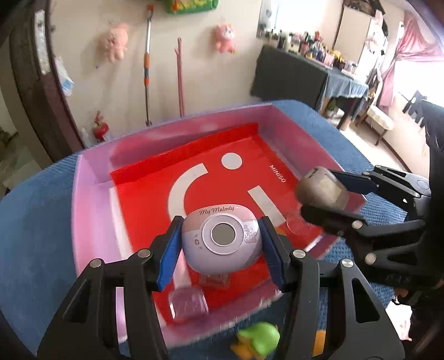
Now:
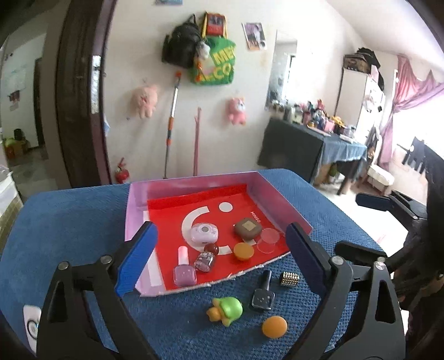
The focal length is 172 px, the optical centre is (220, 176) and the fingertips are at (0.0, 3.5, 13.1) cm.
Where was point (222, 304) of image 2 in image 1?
[254, 342]
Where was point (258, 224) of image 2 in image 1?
[283, 186]
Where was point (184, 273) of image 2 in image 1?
[187, 304]
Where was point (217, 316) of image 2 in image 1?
[248, 355]
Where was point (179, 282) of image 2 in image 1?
[181, 318]
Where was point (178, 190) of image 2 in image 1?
[158, 145]
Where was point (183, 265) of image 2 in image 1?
[182, 289]
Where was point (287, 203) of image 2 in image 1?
[323, 152]
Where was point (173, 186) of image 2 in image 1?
[150, 139]
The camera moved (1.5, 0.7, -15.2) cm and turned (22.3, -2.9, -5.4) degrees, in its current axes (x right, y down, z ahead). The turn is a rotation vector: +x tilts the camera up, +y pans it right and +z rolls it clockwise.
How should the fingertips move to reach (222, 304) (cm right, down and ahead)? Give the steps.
Match in image 1: (254, 342)
Lens distortion: too large to triangulate
Depth by eye ≈ 18.0 cm
Right of the camera ≈ 0.3 cm
Down from the camera ≈ 17.0 cm
From the fingertips = (right, down, depth) - fingertips = (0.3, 17.0, 18.0) - (0.0, 3.5, 13.1) = (0.3, 13.5, 4.9) cm
Between the fingers? no
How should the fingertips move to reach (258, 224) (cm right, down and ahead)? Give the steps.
Match in image 1: (283, 186)
Lens distortion: small
With the camera's turn undone = (283, 186) rotated by (-22.3, 2.9, 5.4) degrees = (296, 267)
Parallax in y = 267 - 224 = 43 px
Pixels from centre = 267 - 176 = 91 px
Depth = (focal length · move down - pixels from centre · move ahead) / parallax = (172 · 0.7 - 91 · (-15.2)) / 43 = (120.4 - (-1383.2)) / 43 = 1503.6 / 43 = 35.0 cm
Right of the camera ≈ 8.0 cm
Down from the camera ≈ 10.2 cm
From the fingertips = (right, down, depth) - fingertips = (8.0, 10.2, 35.0) - (0.0, 3.5, 13.1) = (8.0, 6.7, 21.9) cm
Between the fingers? no
